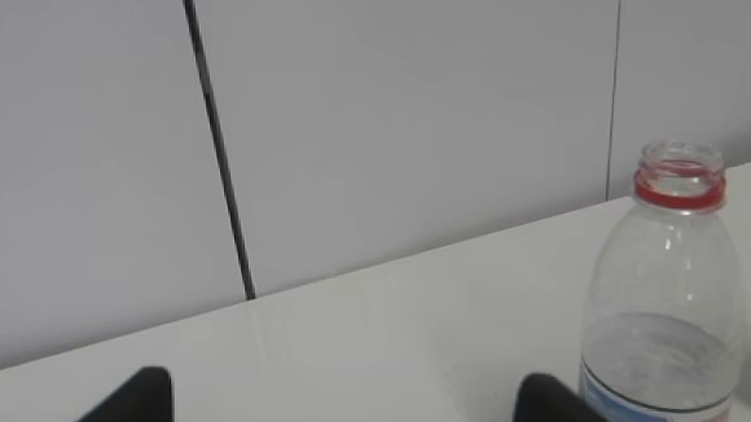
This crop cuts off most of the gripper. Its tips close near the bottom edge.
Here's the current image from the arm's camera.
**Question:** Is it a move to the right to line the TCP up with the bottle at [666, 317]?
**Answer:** Yep

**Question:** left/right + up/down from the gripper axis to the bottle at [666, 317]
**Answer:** Right: 131 mm / down: 52 mm

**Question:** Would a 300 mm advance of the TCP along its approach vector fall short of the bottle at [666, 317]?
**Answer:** Nope

